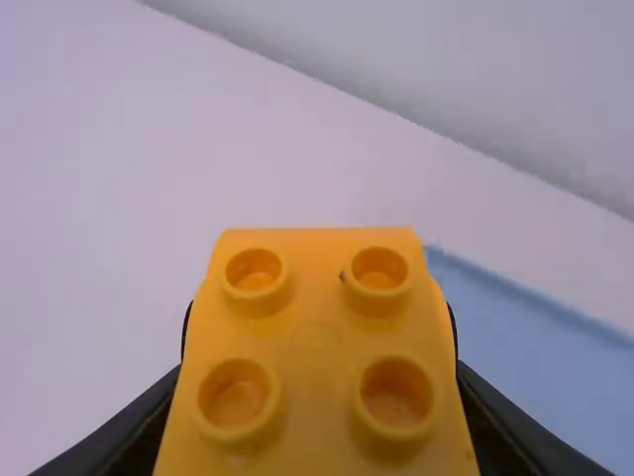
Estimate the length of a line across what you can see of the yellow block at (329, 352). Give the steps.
Actual span ≈ 4.6 cm
Edge pixels: (185, 352), (453, 352)
Span in the image = 453 − 185 = 268 px
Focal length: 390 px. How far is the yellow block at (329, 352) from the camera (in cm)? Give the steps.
Distance = focal length × actual span / span in the image = 390 × 4.6 / 268 = 6.7 cm
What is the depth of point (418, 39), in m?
0.310
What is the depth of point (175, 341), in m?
0.184
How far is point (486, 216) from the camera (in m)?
0.299
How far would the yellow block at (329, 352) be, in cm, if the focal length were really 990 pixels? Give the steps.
Distance = focal length × actual span / span in the image = 990 × 4.6 / 268 = 17.0 cm
